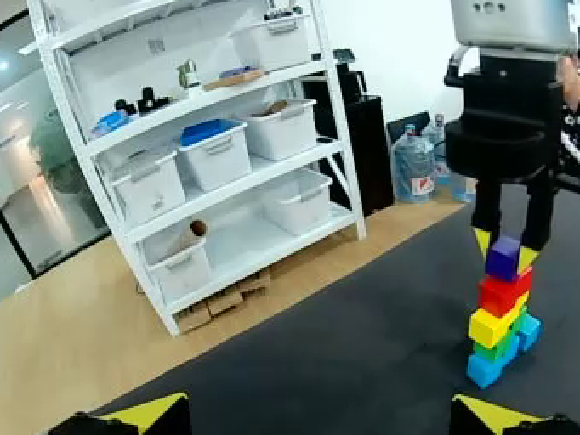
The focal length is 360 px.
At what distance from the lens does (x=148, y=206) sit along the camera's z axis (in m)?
1.39

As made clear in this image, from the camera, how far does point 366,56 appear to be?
2.05 metres

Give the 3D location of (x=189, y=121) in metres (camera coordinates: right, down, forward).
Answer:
(-0.513, -0.500, 1.746)

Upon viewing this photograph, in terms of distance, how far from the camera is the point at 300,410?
1.171ft

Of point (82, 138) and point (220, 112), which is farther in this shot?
point (220, 112)

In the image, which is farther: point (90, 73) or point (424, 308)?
point (90, 73)

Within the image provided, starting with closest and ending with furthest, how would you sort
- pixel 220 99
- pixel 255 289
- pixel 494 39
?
pixel 494 39, pixel 220 99, pixel 255 289

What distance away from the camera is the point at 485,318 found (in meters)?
0.30

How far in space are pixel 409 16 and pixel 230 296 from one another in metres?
2.08

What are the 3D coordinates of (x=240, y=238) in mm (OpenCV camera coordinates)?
(-259, 108, 1867)

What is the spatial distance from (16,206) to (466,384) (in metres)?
3.22

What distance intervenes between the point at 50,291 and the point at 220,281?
170.1 centimetres

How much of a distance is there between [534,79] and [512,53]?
2.3 cm

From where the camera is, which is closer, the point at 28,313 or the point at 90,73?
the point at 90,73

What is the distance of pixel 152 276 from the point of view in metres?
1.54

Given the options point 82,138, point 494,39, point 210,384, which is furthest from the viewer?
point 82,138

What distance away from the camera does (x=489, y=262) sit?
0.29 metres

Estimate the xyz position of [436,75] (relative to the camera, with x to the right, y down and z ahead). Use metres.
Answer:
(1.015, -1.055, 2.286)

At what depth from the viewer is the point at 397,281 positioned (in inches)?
19.94

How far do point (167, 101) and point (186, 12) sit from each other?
0.52 m

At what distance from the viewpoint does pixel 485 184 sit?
0.938 ft

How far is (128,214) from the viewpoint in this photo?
4.663ft

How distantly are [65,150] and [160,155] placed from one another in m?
1.57
